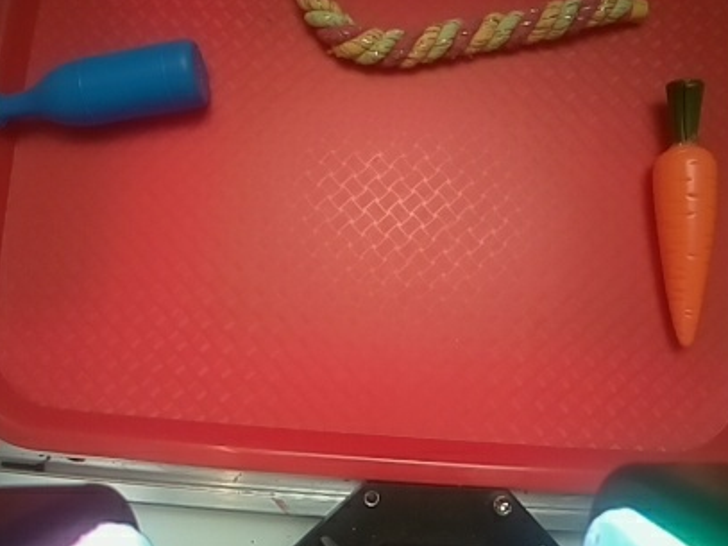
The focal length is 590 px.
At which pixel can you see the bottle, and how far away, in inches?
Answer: (102, 86), 11.1 inches
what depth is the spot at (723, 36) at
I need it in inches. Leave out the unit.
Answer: 12.4
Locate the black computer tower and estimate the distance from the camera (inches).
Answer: not in this picture
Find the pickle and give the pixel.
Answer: not in this picture
